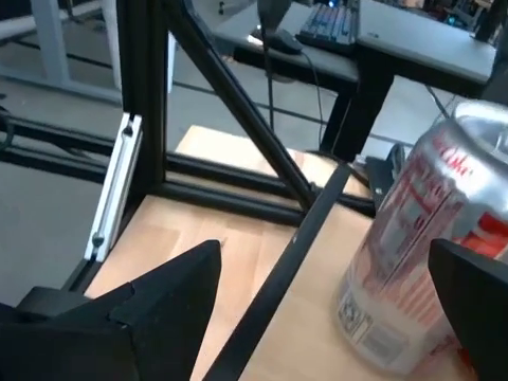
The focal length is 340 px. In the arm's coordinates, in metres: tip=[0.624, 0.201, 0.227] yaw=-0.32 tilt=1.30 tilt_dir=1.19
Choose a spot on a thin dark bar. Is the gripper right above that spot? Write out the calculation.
Thin dark bar: at (232, 359)
Spot straight below the gripper: (278, 373)
Error right in the picture ≈ -0.024 m
Error up in the picture ≈ -0.012 m (measured in the arm's xy plane; from this camera angle, the point appears above the landing spot)
Picture right, in the arm's axes = (cos(yaw), sin(yaw)) = (cos(-0.32), sin(-0.32)) = (0.949, -0.315)
Picture up, in the arm's axes = (-sin(yaw), cos(yaw)) = (0.315, 0.949)
Move = error right * picture right + error up * picture up = -0.024 * (0.949, -0.315) + (-0.012) * (0.315, 0.949) = (-0.027, -0.004) m
Target = tip + move = (0.624, 0.201) + (-0.027, -0.004) = (0.597, 0.197) m
Length of the move = sqrt((-0.027)^2 + (-0.004)^2) = 0.027 m
Lined up (within 0.02 m)? 0.027 >= 0.02, so no
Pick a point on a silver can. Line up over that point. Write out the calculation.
Silver can: at (501, 188)
Spot straight below the gripper: (278, 373)
Error right in the picture ≈ 0.049 m
Error up in the picture ≈ 0.012 m
Picture right, in the arm's axes = (cos(yaw), sin(yaw)) = (cos(-0.32), sin(-0.32)) = (0.949, -0.315)
Picture up, in the arm's axes = (-sin(yaw), cos(yaw)) = (0.315, 0.949)
Move = error right * picture right + error up * picture up = 0.049 * (0.949, -0.315) + 0.012 * (0.315, 0.949) = (0.050, -0.004) m
Target = tip + move = (0.624, 0.201) + (0.050, -0.004) = (0.674, 0.197) m
Length of the move = sqrt(0.050^2 + (-0.004)^2) = 0.050 m
Already lined up (within 0.02 m)? 0.050 >= 0.02, so no
